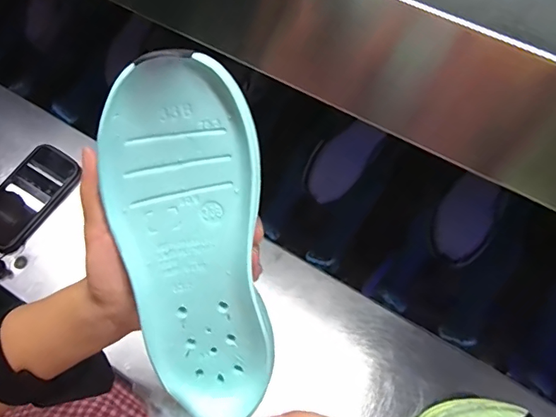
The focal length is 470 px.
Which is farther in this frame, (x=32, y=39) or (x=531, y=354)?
(x=32, y=39)

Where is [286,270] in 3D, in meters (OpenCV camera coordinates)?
(0.005, 0.077, 0.601)

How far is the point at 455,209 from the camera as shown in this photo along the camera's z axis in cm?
68.7

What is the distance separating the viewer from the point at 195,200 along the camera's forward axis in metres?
0.270

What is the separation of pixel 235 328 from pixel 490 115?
1.436 feet

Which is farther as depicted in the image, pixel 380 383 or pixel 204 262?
pixel 380 383

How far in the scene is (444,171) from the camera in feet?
2.275

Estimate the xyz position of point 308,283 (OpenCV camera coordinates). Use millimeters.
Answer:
(33, 93, 602)

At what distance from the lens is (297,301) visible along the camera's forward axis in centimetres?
59.0

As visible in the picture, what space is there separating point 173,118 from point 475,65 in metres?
0.431

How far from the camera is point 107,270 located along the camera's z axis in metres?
0.273

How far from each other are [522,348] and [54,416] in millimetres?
593

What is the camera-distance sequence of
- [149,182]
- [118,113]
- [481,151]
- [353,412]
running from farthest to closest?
[481,151] > [353,412] > [149,182] > [118,113]

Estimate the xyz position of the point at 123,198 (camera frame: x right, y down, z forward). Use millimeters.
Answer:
(-91, -6, 263)

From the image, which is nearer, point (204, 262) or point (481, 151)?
point (204, 262)

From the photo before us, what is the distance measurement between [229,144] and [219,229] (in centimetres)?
5.2

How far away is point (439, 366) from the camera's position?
59.3 centimetres

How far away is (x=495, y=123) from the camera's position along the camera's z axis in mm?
593

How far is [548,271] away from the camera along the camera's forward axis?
690mm

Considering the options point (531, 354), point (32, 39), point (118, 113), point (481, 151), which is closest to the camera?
point (118, 113)

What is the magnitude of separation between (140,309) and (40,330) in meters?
0.085

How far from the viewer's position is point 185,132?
25.2 cm

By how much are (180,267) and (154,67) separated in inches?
4.74
